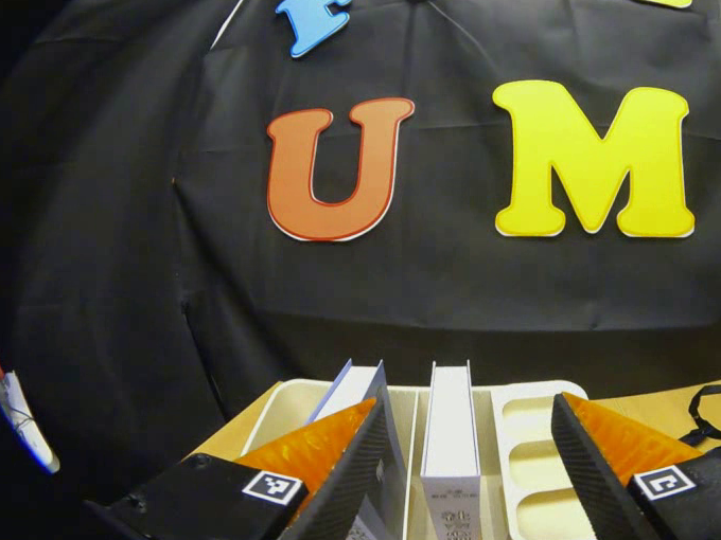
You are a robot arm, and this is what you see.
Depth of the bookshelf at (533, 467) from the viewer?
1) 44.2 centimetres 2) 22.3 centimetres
2

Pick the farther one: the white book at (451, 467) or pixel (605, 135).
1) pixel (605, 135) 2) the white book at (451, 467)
1

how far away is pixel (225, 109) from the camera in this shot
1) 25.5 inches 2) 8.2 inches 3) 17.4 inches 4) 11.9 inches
1

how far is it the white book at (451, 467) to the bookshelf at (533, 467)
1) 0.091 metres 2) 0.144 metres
2

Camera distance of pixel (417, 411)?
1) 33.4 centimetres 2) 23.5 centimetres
1

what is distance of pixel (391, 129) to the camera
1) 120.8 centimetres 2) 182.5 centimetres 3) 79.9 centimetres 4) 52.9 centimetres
4

